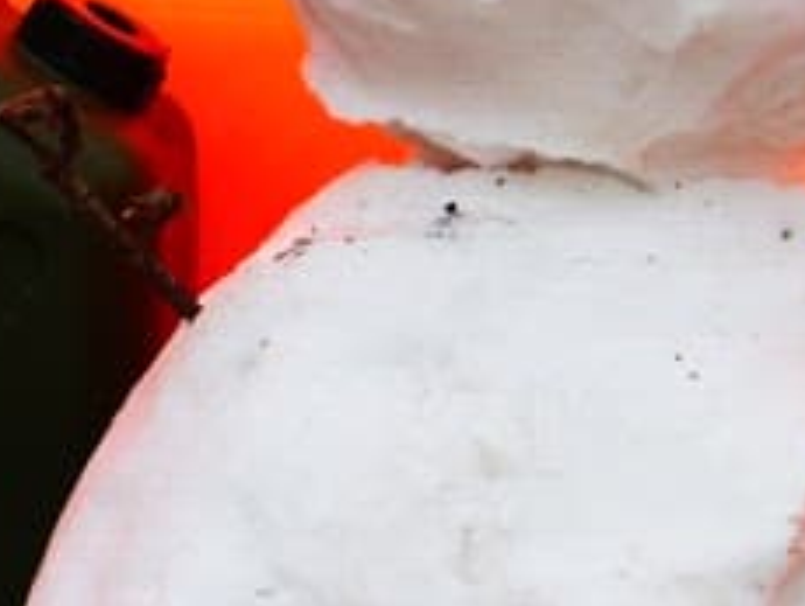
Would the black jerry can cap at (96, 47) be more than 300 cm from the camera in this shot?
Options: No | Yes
No
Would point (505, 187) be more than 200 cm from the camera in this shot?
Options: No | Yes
No
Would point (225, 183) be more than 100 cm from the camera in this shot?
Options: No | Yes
Yes
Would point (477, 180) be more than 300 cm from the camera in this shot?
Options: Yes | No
No
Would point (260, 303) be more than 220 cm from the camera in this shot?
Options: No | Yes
No
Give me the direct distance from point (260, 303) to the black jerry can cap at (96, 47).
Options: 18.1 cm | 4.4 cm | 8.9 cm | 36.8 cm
36.8 cm
